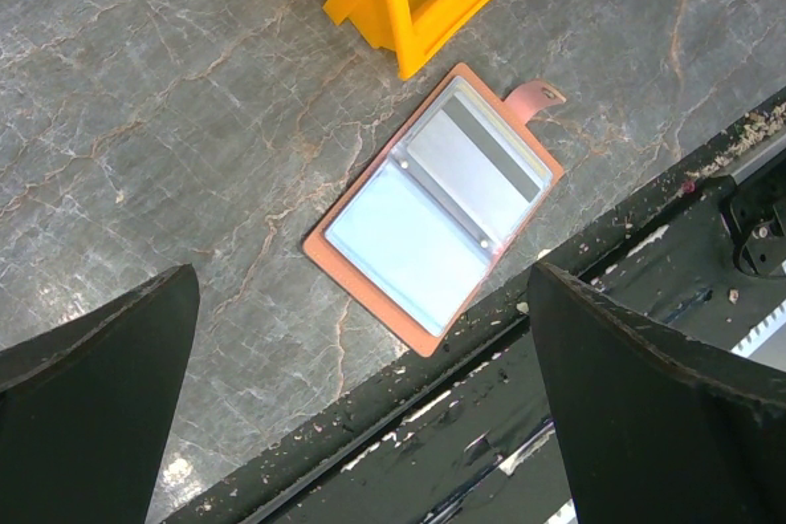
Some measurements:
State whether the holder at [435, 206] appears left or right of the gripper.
right

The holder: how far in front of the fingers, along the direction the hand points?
around 0.144 meters

